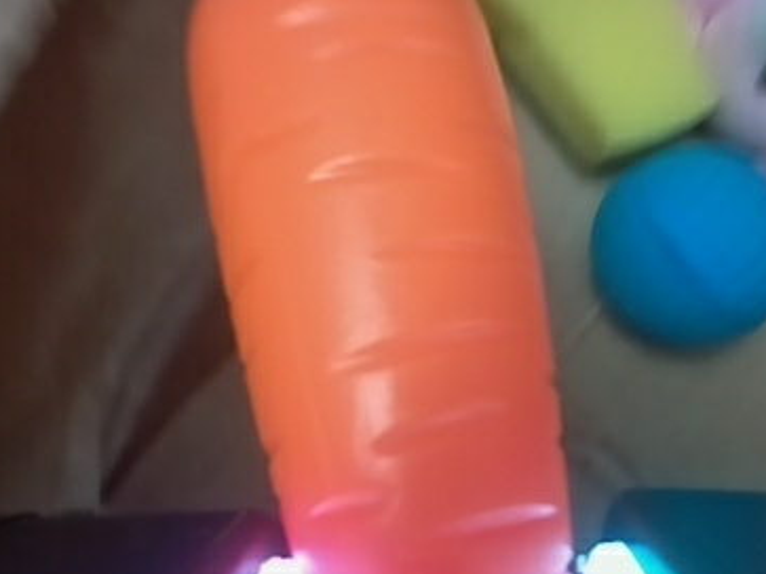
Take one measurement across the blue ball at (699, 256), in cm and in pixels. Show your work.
Physical size: about 4.0 cm
Edge pixels: (637, 164), (750, 333)
Size in pixels = sqrt((750 - 637)^2 + (333 - 164)^2) = 203 px
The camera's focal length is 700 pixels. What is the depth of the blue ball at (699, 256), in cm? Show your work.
Depth = focal length * physical size / size in pixels = 700 * 4.0 / 203 = 13.8 cm
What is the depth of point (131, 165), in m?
0.130
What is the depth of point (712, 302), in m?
0.128
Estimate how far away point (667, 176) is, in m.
0.136
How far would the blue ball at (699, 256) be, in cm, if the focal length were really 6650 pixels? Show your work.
Depth = focal length * physical size / size in pixels = 6650 * 4.0 / 203 = 131.0 cm
